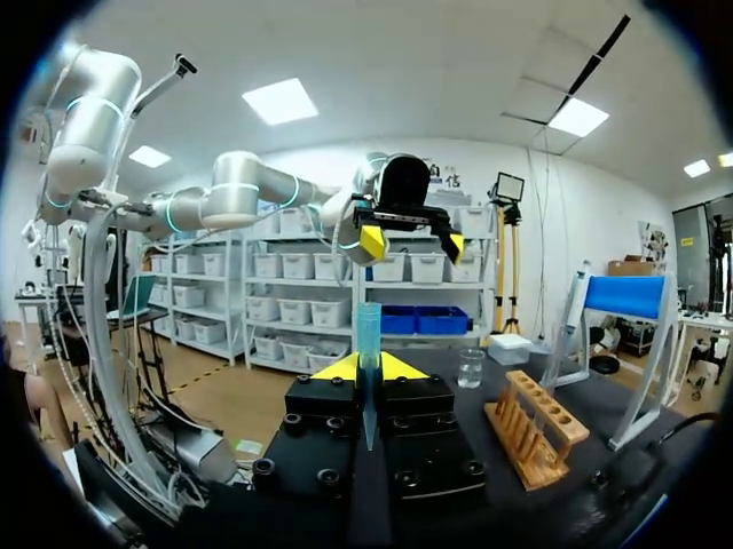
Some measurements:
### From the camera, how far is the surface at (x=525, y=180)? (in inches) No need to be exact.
93 inches.

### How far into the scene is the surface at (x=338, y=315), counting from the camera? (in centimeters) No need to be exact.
206 centimeters.

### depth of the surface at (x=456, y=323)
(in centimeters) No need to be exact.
181 centimeters.

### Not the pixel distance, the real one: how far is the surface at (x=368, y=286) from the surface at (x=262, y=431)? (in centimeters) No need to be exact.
139 centimeters.

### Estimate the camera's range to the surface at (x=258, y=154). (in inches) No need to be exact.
113 inches.

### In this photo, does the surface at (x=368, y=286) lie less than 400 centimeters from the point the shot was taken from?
Yes.

